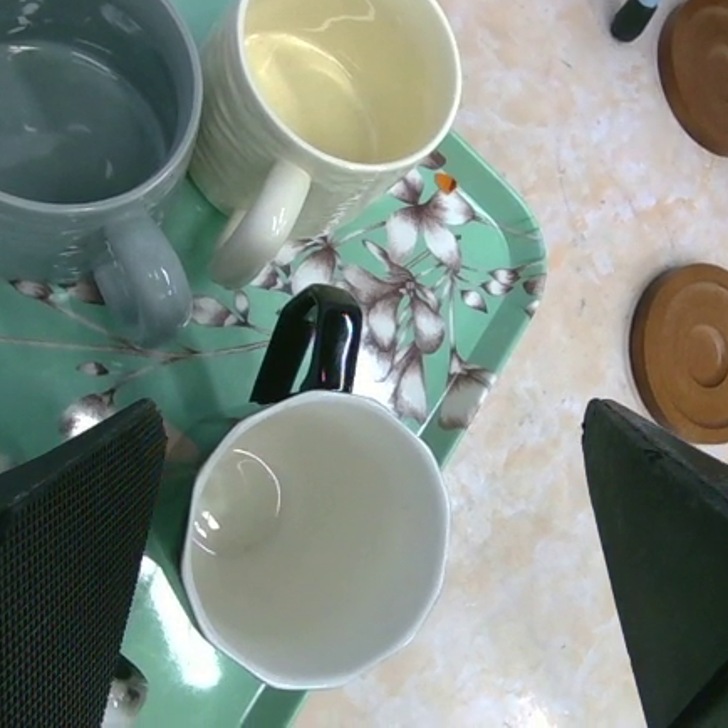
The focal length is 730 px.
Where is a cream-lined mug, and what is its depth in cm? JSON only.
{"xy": [332, 52], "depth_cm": 33.8}
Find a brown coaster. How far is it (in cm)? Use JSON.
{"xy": [718, 61], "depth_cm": 47.7}
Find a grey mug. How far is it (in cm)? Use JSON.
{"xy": [42, 72], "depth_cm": 29.1}
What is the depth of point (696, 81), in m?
0.464
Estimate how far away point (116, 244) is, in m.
0.229
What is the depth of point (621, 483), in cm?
12.5
